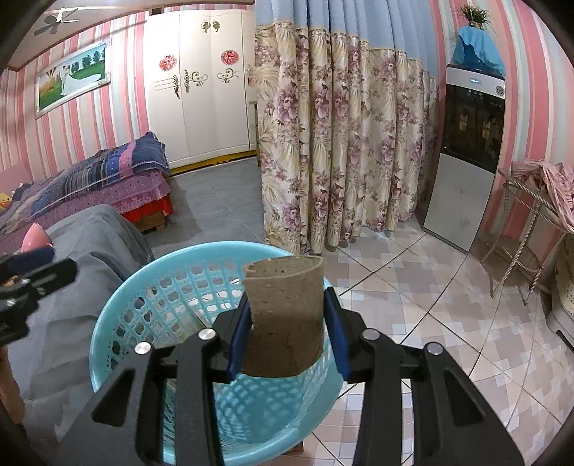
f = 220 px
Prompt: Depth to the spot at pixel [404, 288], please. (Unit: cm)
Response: approximately 83.7 cm

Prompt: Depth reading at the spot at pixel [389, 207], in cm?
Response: approximately 103.4 cm

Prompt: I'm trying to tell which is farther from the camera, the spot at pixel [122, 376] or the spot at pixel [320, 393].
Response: the spot at pixel [320, 393]

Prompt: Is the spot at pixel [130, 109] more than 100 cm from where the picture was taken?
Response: yep

